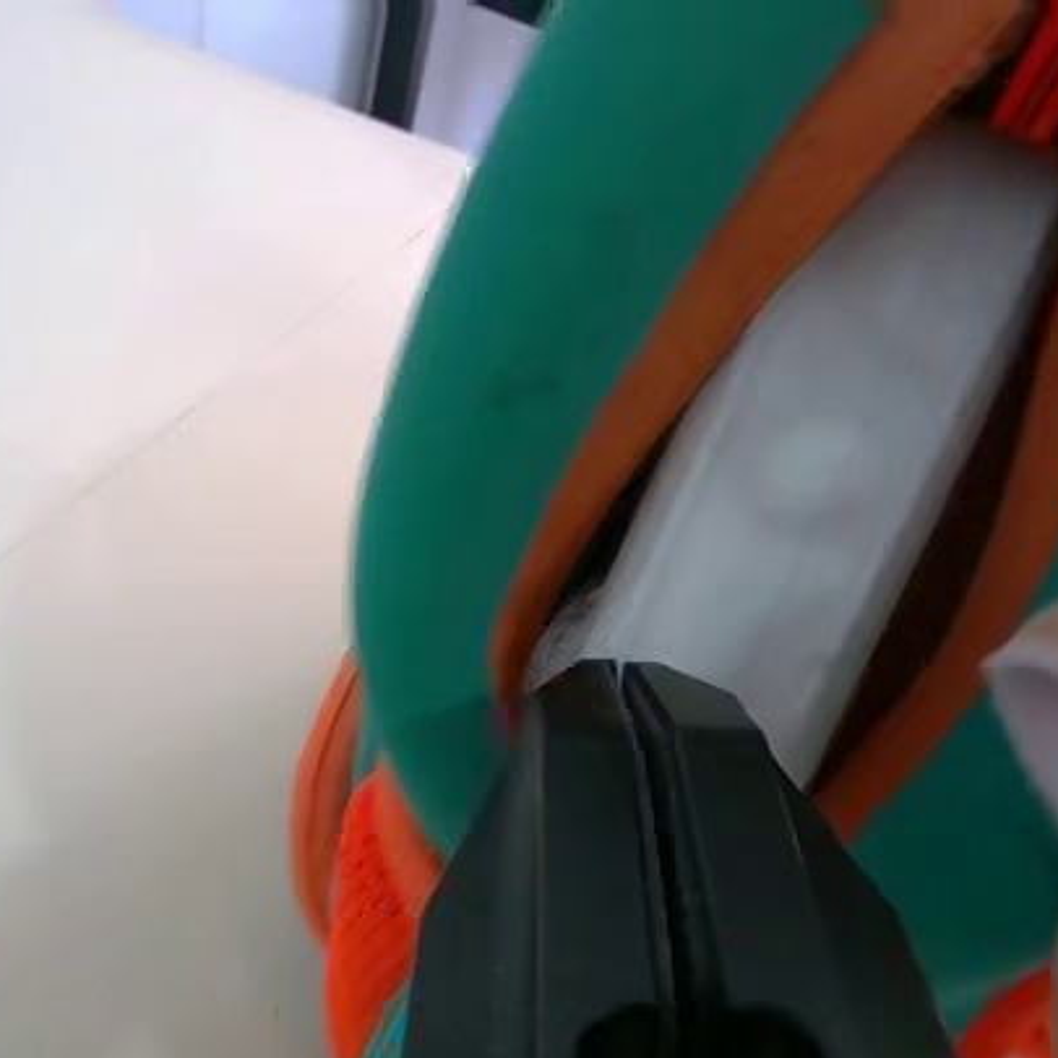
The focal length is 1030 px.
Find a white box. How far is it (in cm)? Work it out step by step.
Position in the image: (837, 522)
Opposite edges: (710, 383), (947, 498)
Size in the image = √((947 − 710)² + (498 − 383)²) = 263 px
Physical size ≈ 2.6 cm
Depth = focal length × physical size / size in the image = 1030 × 2.6 / 263 = 10.2 cm
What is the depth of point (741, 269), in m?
0.087
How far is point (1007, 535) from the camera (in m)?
0.101
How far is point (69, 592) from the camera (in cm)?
25.6
